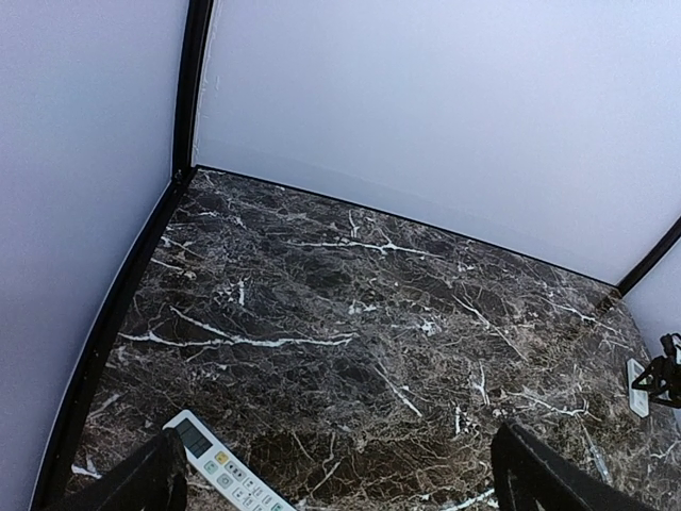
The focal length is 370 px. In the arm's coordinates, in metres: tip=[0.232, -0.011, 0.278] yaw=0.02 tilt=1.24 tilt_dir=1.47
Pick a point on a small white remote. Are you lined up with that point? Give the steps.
Small white remote: pixel (211, 458)
Going straight down, the gripper lands: below the picture
Error right in the picture ~ -0.038 m
Error up in the picture ~ 0.050 m
Picture right, in the arm's axes = (cos(yaw), sin(yaw)) = (cos(0.02), sin(0.02)) = (1.000, 0.020)
Picture up, in the arm's axes = (-sin(yaw), cos(yaw)) = (-0.020, 1.000)
Move = error right * picture right + error up * picture up = -0.038 * (1.000, 0.020) + 0.050 * (-0.020, 1.000) = (-0.039, 0.049) m
New position = tip + move = (0.232, -0.011) + (-0.039, 0.049) = (0.193, 0.038) m
Distance to move = sqrt((-0.039)**2 + 0.049**2) = 0.063 m
Lined up (within 0.02 m)? 0.063 >= 0.02, so no
